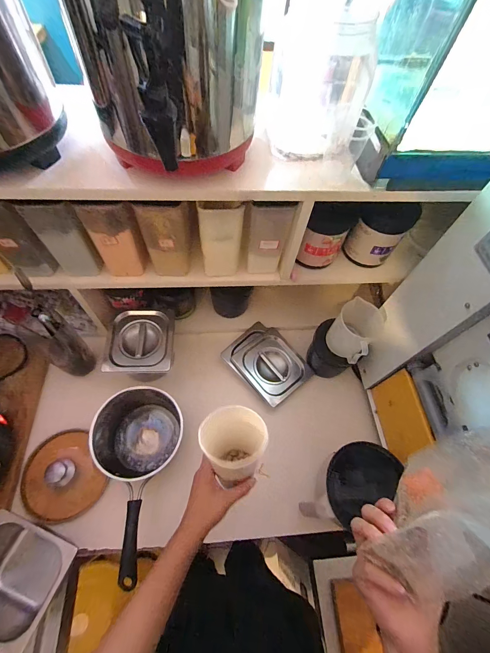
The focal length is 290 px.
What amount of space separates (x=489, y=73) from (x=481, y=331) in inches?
22.37

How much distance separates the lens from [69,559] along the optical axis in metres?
0.484

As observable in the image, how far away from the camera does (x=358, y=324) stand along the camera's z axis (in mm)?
695

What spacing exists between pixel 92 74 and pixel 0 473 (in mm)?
766

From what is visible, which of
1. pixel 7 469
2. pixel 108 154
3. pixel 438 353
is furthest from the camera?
pixel 7 469

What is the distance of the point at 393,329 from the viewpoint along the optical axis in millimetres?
628

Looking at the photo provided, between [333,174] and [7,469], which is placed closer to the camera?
[333,174]

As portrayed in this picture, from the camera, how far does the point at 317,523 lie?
1.918 feet

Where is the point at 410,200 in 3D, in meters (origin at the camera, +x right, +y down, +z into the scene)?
(0.271, -0.205, 0.484)

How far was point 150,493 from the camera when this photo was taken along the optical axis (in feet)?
2.034

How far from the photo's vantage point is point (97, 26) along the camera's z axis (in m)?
0.325

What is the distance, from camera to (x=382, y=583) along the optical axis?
0.284 meters

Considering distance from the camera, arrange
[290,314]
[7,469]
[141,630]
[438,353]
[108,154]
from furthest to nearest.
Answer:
[290,314] > [7,469] > [438,353] > [108,154] > [141,630]

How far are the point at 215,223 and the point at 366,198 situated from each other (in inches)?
10.07

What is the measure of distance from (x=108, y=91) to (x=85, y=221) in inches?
7.65

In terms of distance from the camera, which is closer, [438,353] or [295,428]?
[438,353]

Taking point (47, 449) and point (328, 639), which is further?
point (47, 449)

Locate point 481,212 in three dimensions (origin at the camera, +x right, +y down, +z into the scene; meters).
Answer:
(0.338, -0.161, 0.423)

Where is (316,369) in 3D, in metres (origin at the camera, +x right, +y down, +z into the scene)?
(0.191, 0.117, 0.768)

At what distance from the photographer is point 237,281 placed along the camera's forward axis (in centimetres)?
67.5

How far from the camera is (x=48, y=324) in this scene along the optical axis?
1.900ft

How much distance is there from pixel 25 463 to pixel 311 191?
0.818 m
